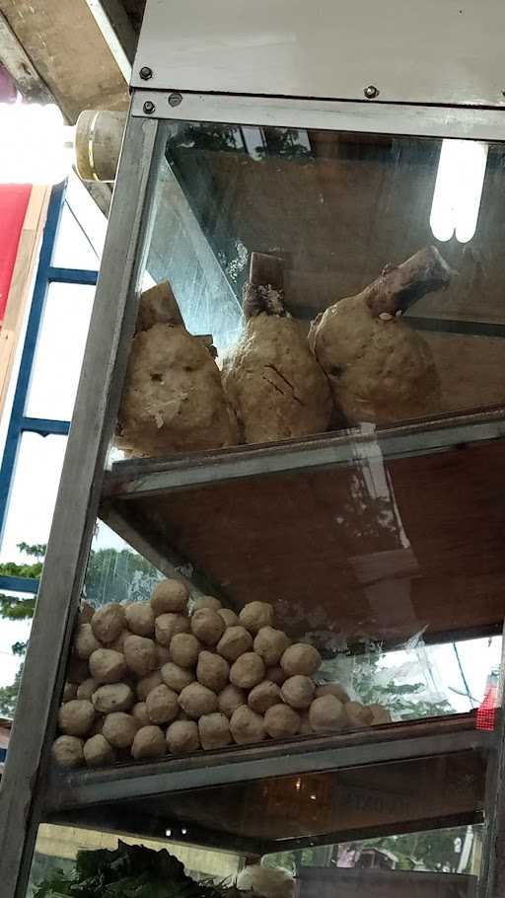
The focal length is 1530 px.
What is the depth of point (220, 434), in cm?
175.9
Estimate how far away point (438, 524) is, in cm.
165.1
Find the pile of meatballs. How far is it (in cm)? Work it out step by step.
Pixel: (191, 683)
Endpoints: (64, 686), (381, 707)
Apparent size = √((381 − 64)² + (707 − 686)²) = 318 px
Physical size ≈ 33.8 cm
Depth = focal length × physical size ÷ apparent size = 1530 × 33.8 ÷ 318 = 162.6 cm
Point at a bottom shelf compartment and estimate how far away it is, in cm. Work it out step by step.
Pixel: (290, 789)
Endpoints: (45, 813), (483, 774)
Apparent size = √((483 − 45)² + (813 − 774)²) = 440 px
Physical size ≈ 45.0 cm
Depth = focal length × physical size ÷ apparent size = 1530 × 45.0 ÷ 440 = 156.5 cm
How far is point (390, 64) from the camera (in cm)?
181.8
